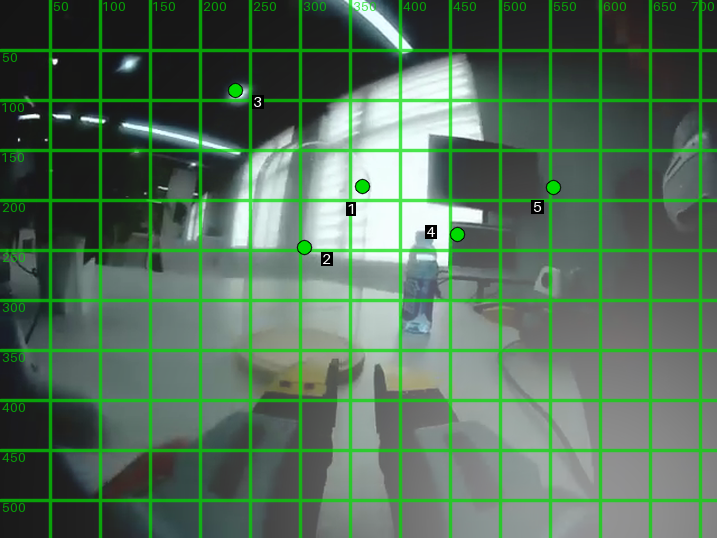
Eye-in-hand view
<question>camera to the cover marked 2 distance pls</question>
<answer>The depth is 259 mm.</answer>
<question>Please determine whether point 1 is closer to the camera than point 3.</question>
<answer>Yes.</answer>
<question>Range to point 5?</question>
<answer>About 1022 mm.</answer>
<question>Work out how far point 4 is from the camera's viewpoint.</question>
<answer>Depth: 1126 mm.</answer>
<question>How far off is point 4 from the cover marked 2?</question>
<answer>Estimated: 1028 mm.</answer>
